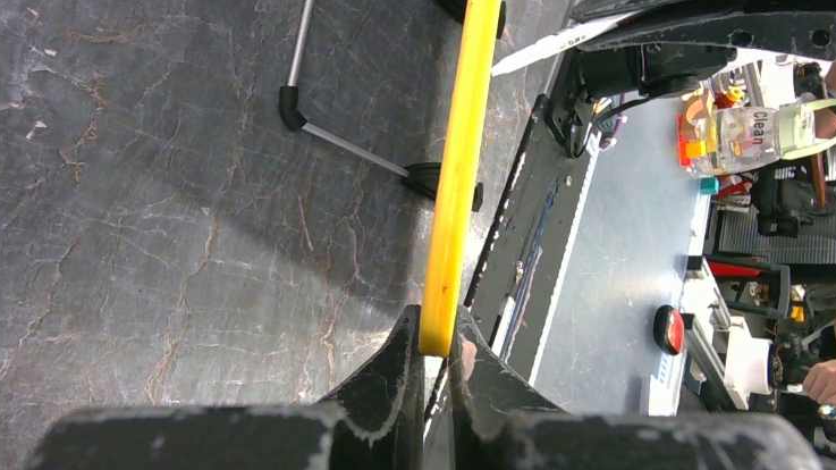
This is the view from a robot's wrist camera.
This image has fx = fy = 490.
To bring the tool in line with the white marker at pixel x=576, y=34, nudge it right.
In the pointing direction, the distance still to close between the jaws and the white marker at pixel x=576, y=34 is 174mm.
